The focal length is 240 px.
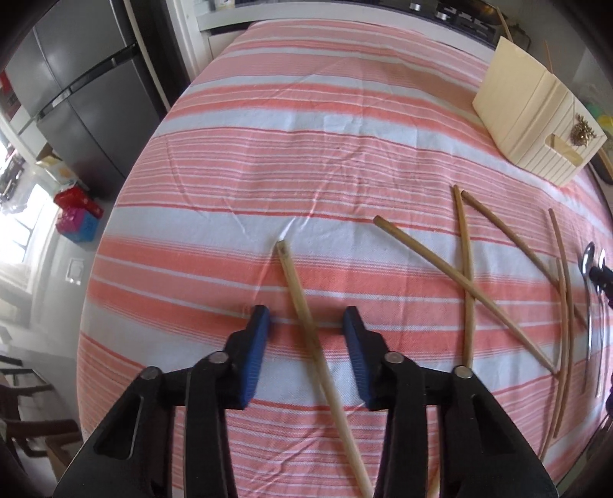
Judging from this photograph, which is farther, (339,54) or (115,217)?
(339,54)

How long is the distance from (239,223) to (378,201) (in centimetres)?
9.1

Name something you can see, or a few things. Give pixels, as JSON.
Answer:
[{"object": "grey fridge", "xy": [77, 88]}]

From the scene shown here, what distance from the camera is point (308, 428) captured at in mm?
100

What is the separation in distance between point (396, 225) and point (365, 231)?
0.02 meters

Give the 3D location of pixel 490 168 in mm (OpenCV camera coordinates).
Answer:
(183, -84, 168)

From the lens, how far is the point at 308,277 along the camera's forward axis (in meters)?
0.13

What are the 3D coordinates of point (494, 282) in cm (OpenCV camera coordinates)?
(13.5, 2.1, 12.7)

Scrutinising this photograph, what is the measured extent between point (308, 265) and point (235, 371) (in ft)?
0.25

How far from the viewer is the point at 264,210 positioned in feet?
0.48

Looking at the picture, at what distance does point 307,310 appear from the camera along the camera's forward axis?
0.12m

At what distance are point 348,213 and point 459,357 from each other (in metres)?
0.12

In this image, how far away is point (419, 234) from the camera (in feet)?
0.46

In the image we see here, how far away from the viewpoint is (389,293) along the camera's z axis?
0.13 meters

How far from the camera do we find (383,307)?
0.12 metres

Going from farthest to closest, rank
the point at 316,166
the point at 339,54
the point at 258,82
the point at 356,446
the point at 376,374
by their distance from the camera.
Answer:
the point at 339,54, the point at 258,82, the point at 316,166, the point at 356,446, the point at 376,374

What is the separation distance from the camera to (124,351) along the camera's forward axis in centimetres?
11.1

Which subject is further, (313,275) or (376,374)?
(313,275)
